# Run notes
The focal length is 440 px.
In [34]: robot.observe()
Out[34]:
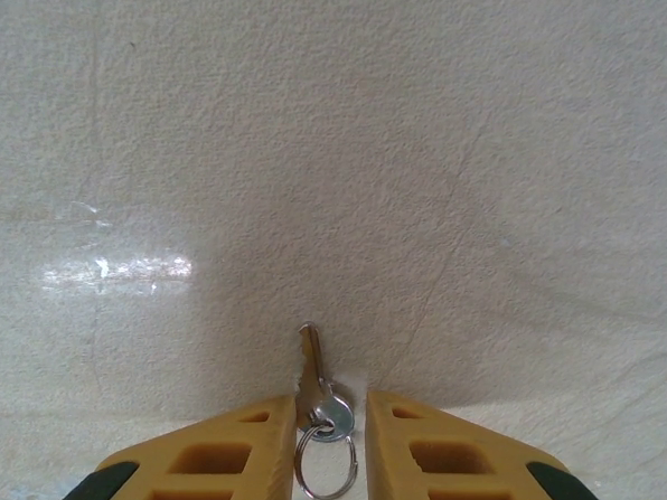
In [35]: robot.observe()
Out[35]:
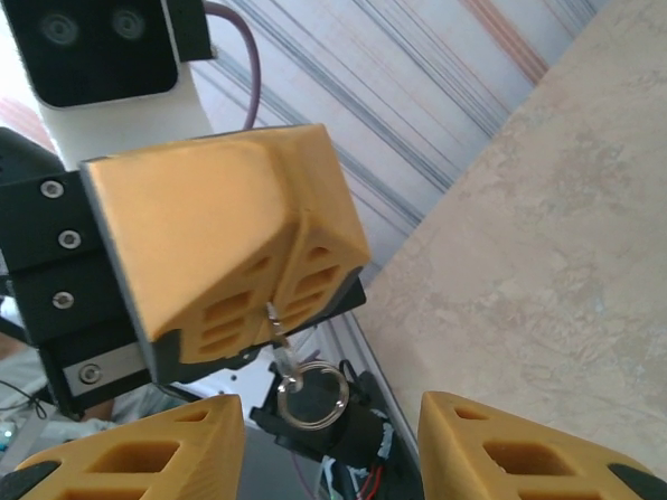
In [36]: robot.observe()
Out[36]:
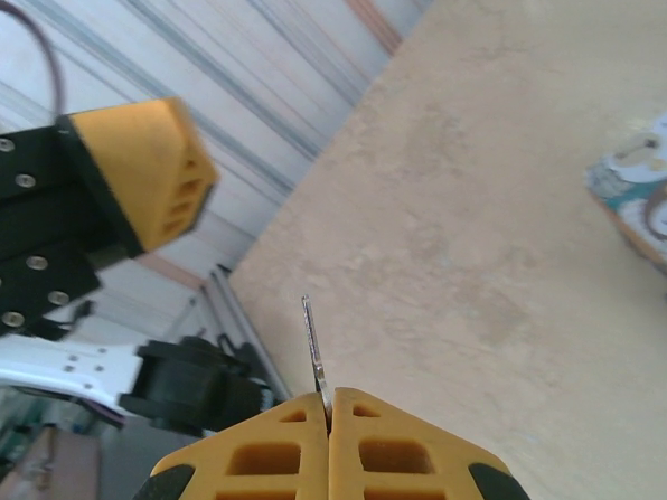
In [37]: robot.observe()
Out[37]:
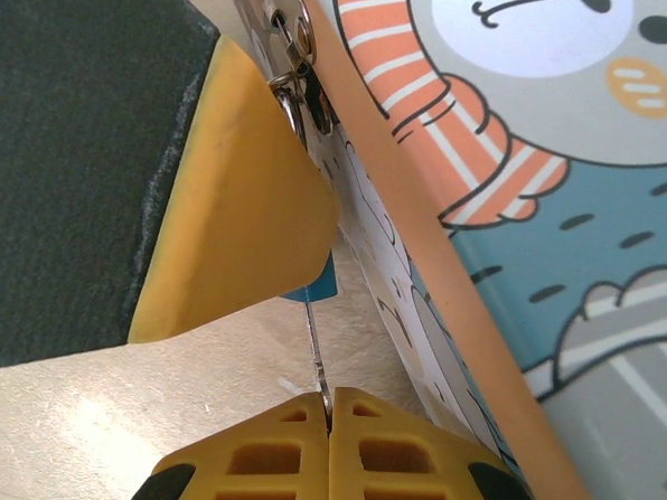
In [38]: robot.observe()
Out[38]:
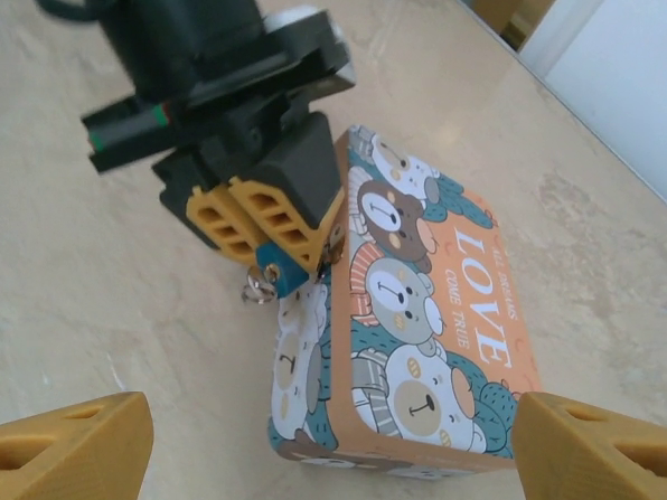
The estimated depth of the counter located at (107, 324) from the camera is 0.255m.
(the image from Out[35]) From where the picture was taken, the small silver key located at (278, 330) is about 0.104m away.
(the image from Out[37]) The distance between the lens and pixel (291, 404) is 0.084m.
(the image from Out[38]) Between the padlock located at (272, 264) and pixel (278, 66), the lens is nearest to pixel (278, 66).
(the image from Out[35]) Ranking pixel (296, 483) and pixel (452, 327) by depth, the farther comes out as pixel (296, 483).
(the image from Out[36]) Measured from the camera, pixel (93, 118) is 0.149m away.
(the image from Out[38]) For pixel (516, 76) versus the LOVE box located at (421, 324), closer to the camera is the LOVE box located at (421, 324).
